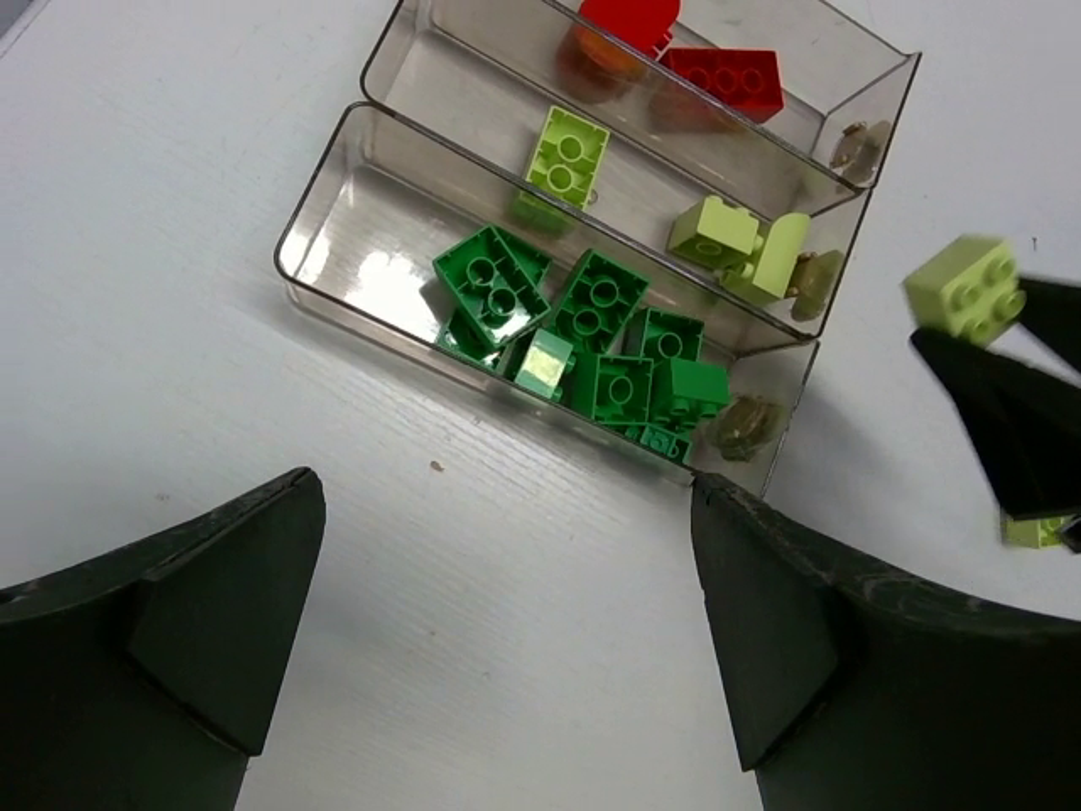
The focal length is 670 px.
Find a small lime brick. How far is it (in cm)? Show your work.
Position in the image: (963, 294)
Edges: (940, 254), (1000, 333)
Apparent span = sqrt((1000 - 940)^2 + (333 - 254)^2) = 99 px
Physical span: about 3.8 cm
Distance = focal length * physical span / apparent span = 670 * 3.8 / 99 = 25.7 cm
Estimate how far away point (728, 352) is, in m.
0.35
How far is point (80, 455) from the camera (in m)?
0.28
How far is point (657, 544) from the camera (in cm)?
34.9
